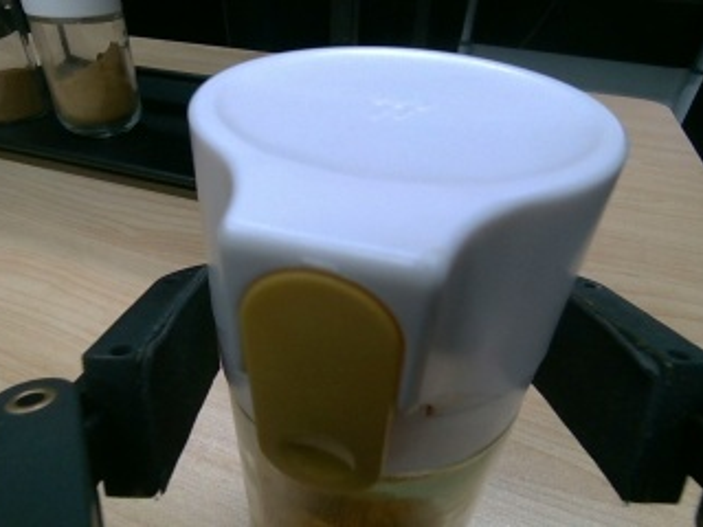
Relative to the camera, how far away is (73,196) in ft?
0.90

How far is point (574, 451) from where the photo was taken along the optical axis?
0.15 m

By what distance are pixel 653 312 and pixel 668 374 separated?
0.560ft

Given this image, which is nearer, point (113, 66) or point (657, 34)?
point (113, 66)

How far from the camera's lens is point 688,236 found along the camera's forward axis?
0.26m

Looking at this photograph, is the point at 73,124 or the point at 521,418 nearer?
the point at 521,418

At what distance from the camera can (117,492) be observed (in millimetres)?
65

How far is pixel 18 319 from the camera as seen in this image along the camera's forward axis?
0.615 feet

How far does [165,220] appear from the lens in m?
0.26

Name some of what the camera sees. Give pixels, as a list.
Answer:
- white-lidded jar [394, 264]

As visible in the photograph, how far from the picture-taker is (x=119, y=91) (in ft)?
1.01

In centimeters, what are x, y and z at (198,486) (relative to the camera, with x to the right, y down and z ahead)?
(-4.4, 6.4, 13.5)

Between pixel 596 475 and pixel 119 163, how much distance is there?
0.949ft

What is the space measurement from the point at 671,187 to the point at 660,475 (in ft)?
1.01

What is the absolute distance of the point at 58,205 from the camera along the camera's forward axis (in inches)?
10.49

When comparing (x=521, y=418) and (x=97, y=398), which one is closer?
(x=97, y=398)

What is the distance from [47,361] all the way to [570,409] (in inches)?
6.82

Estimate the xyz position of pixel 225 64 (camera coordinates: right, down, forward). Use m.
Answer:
(-0.138, -0.217, 0.514)
